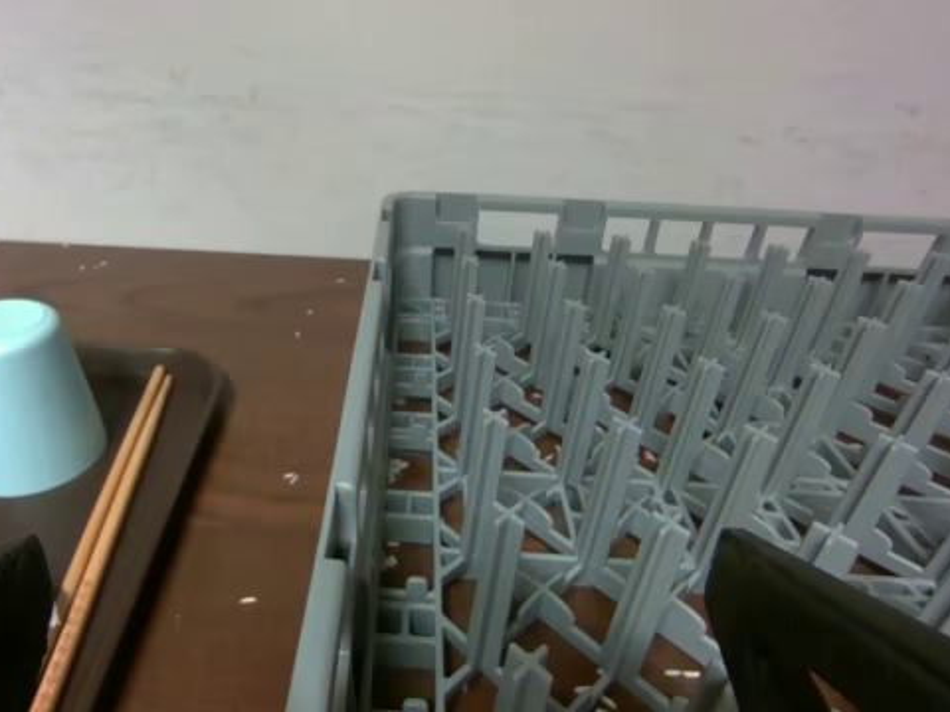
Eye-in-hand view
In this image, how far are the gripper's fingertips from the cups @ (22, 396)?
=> 280 millimeters
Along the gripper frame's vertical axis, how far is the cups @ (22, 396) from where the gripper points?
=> 78 millimeters down
